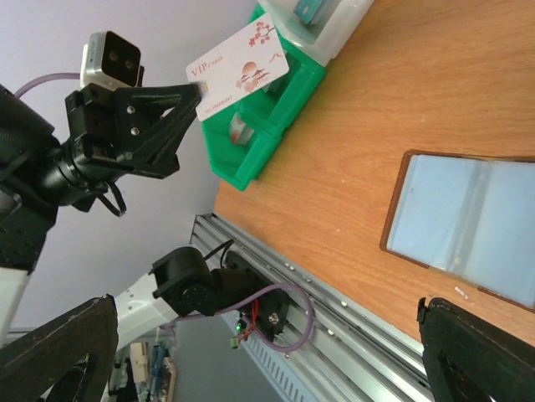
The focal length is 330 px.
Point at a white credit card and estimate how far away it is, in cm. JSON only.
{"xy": [240, 66], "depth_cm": 25.4}
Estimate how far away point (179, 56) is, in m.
0.696
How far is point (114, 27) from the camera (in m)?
0.628
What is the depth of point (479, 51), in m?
0.286
